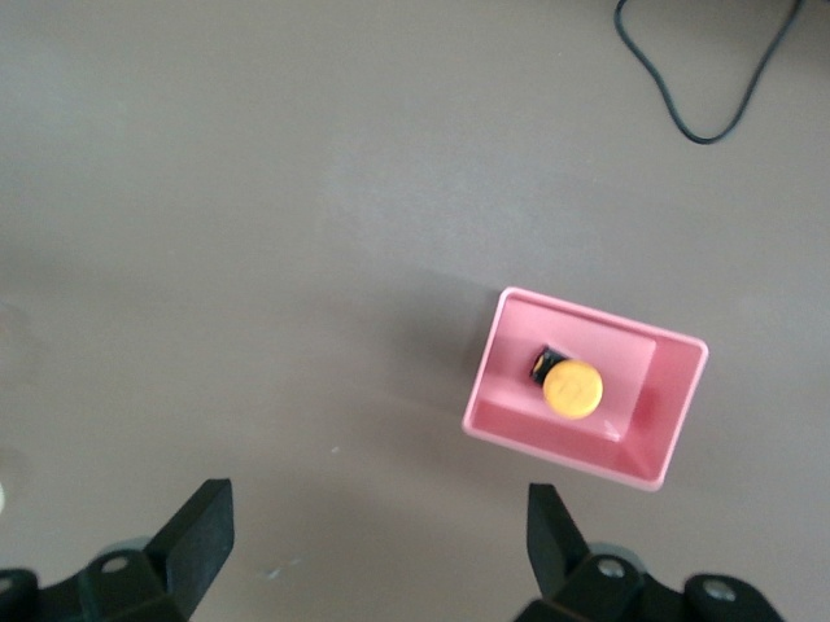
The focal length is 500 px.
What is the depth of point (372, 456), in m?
0.44
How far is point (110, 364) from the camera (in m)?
0.46
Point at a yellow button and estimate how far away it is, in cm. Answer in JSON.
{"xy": [572, 388], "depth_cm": 33.1}
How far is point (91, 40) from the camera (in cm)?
43.4
